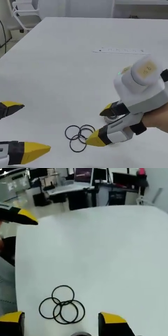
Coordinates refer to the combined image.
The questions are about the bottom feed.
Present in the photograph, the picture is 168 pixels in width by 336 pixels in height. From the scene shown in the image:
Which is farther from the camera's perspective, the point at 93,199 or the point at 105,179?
the point at 105,179

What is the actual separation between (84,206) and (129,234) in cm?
213.5

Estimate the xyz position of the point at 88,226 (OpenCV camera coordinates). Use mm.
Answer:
(20, -98, 402)

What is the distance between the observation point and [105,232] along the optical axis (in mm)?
368

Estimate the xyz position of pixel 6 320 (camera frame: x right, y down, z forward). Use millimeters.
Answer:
(-65, 60, 61)

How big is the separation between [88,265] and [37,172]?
361.9 centimetres

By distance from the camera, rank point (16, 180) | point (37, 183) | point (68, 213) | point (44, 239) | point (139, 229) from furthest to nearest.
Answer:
point (16, 180) > point (37, 183) > point (68, 213) > point (139, 229) > point (44, 239)

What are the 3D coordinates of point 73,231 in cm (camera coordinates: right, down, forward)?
(-3.4, -7.1, 36.8)

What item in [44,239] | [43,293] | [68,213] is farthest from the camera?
[68,213]

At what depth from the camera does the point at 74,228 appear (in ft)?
1.271

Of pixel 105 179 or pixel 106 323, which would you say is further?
pixel 105 179

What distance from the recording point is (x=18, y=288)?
191mm

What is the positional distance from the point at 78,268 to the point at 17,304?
0.154 meters

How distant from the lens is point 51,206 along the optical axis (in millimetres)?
3127

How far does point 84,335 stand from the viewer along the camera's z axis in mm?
121

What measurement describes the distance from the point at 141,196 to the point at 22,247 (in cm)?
250.3

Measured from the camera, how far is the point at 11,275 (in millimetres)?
224

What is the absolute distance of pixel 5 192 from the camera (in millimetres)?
3379

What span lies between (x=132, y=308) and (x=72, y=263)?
0.552ft

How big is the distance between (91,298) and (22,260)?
204mm

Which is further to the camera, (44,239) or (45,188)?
(45,188)

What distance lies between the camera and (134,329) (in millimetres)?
139

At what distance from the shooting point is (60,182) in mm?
3848
